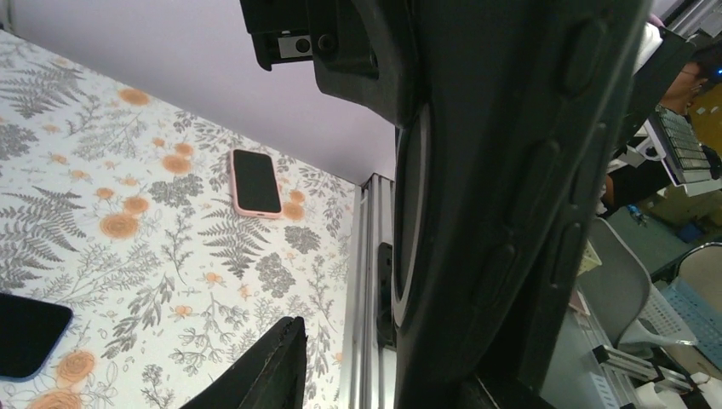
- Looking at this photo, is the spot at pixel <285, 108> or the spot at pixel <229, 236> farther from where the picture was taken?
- the spot at pixel <285, 108>
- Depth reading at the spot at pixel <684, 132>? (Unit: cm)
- 73.4 cm
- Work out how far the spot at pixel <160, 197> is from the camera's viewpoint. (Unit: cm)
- 51.7 cm
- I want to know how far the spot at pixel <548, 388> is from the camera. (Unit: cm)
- 61.2 cm
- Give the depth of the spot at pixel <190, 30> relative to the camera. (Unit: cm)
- 64.5 cm
